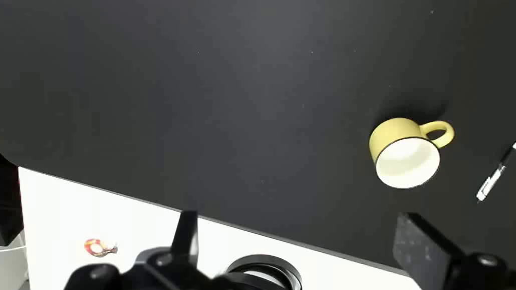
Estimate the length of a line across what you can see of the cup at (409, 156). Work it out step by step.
Actual size ≈ 10.9 cm
Endpoints: (407, 188), (413, 121)
Apparent size = √((413 − 407)² + (188 − 121)²) = 67 px
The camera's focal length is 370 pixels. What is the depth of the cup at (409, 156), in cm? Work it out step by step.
Depth = focal length × actual size ÷ apparent size = 370 × 10.9 ÷ 67 = 60.2 cm
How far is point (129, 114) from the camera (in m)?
0.691
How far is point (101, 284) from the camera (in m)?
0.102
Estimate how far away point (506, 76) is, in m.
0.567
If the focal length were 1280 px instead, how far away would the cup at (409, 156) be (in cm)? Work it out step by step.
Depth = focal length × actual size ÷ apparent size = 1280 × 10.9 ÷ 67 = 208.2 cm
